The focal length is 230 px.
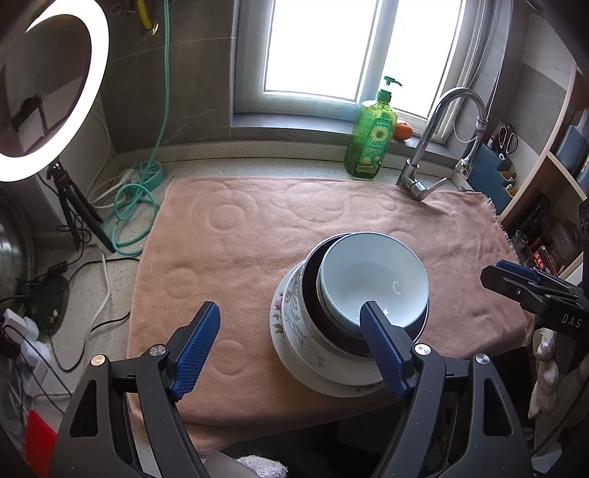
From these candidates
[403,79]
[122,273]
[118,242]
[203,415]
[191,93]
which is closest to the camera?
[203,415]

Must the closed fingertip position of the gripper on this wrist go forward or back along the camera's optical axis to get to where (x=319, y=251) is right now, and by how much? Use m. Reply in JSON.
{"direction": "forward", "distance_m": 0.105}

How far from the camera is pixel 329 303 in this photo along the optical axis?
0.184m

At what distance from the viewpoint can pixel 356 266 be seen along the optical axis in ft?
0.717

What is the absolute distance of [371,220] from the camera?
422 mm

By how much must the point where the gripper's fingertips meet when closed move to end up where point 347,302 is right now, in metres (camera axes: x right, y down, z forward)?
(0.050, 0.017, 0.059)

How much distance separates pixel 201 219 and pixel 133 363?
0.336 metres

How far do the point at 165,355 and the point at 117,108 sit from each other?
644 mm

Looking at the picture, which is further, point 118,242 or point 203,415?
point 118,242

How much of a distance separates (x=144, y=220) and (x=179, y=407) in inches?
14.33

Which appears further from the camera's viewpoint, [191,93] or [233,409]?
[191,93]

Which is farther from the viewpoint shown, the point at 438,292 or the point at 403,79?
the point at 403,79

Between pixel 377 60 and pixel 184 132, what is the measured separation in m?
0.593

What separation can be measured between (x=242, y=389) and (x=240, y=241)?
22.1 centimetres

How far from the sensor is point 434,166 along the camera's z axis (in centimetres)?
64.0

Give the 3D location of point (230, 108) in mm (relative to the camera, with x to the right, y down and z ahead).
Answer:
(-148, -340, 480)

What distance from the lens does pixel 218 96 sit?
17.05 inches

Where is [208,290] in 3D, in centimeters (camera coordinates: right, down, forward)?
(-11.5, 6.6, 30.0)

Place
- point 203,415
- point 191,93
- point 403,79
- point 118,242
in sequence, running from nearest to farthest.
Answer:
point 203,415 < point 118,242 < point 191,93 < point 403,79

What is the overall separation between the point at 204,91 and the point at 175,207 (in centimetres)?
29.3

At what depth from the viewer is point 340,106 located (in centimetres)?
59.4

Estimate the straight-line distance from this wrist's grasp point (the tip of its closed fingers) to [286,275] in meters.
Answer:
0.169

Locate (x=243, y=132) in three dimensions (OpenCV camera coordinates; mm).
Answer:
(-122, -288, 525)

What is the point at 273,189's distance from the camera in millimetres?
445

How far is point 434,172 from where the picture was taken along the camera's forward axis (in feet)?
2.158

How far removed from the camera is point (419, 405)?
0.149ft

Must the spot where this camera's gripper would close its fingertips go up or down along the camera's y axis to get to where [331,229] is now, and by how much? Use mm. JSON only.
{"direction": "up", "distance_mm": 60}
